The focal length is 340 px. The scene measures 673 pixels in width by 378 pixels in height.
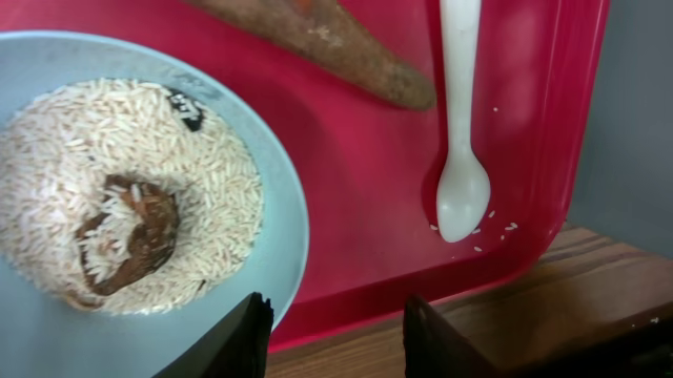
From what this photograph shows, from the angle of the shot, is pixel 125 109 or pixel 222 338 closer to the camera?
pixel 222 338

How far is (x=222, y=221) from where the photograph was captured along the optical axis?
0.140 metres

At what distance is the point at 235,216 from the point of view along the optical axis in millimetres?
141

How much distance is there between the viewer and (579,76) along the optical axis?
17.3cm

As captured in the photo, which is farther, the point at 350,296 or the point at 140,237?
the point at 350,296

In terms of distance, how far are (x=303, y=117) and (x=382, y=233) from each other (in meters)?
0.075

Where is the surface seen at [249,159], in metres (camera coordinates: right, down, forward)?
(-0.035, -0.012, 0.137)

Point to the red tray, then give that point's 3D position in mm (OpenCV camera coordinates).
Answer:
(368,210), at (16, 10, 175)

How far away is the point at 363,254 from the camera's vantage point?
183 millimetres

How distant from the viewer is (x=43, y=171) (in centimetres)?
11.9

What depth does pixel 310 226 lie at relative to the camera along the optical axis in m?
0.168

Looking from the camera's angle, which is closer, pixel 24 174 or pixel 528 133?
pixel 24 174

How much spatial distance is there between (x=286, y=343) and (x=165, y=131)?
0.366ft

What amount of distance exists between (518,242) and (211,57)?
0.647ft

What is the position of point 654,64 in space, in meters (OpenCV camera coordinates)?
(0.148, -0.059, 0.158)

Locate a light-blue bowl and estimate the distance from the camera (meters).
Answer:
[279, 226], 0.136 meters

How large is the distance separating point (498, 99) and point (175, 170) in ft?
0.517

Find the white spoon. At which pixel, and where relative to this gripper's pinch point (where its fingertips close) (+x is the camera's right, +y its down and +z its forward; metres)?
[463,158], offset (0.066, -0.050, 0.080)

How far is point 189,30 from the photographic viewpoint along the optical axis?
4.98 inches

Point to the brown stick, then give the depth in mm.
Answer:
(337, 42), 120 mm

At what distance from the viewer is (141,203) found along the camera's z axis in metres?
0.114
